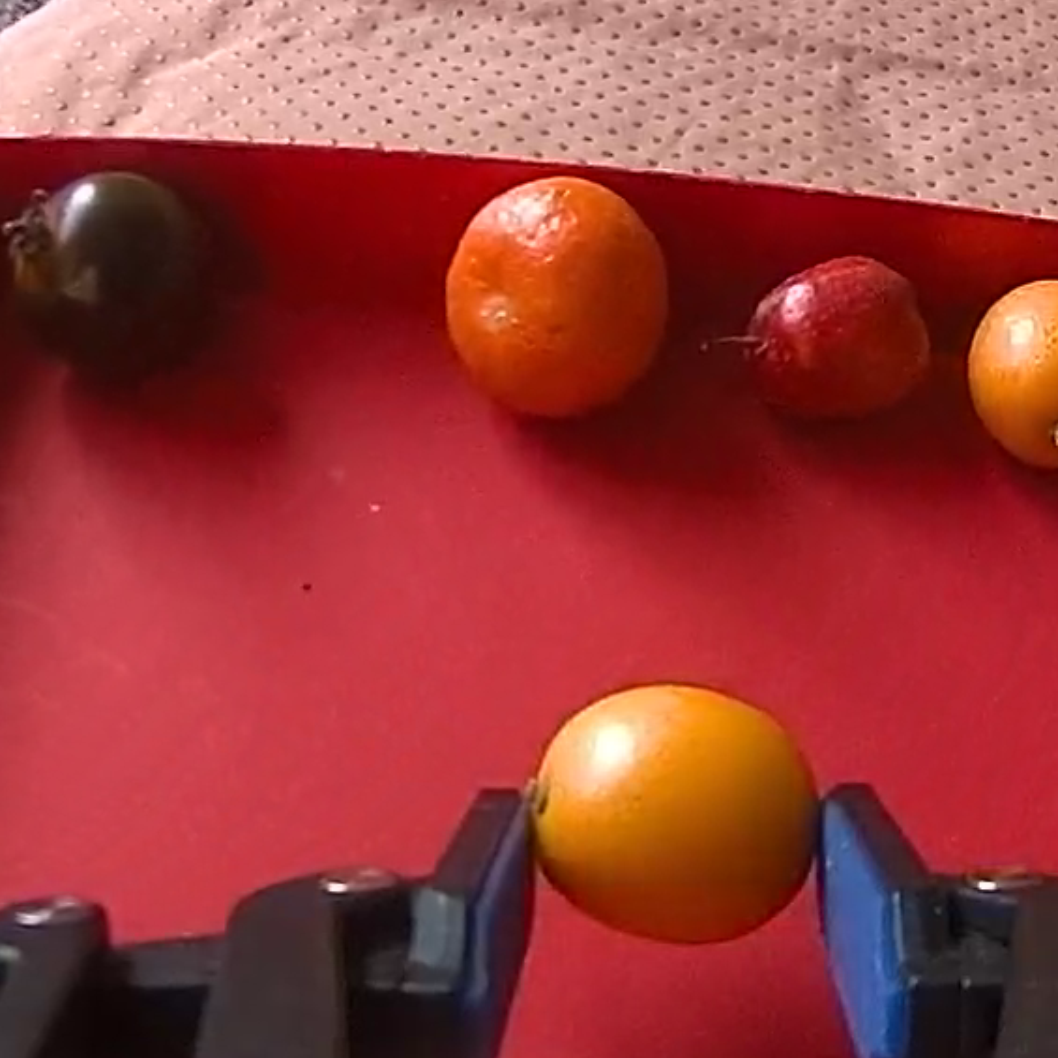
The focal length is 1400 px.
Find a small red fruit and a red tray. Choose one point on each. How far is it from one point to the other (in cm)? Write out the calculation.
Small red fruit: pixel (837, 337), depth ≈ 24.4 cm
Red tray: pixel (272, 643), depth ≈ 21.4 cm
Difference in the image plane ≈ 10.6 cm
Depth difference = 24.4 − 21.4 = 3.0 cm
Straight-line distance = √(difference in the image plane² + depth difference²) = √(10.6² + 3.0²) = 11.0 cm
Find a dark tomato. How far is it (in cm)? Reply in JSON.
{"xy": [113, 272], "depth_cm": 22.7}
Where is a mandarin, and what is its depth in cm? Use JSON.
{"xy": [557, 296], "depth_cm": 23.2}
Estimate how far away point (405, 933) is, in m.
0.11
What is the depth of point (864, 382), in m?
0.25
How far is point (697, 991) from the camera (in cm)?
18.3
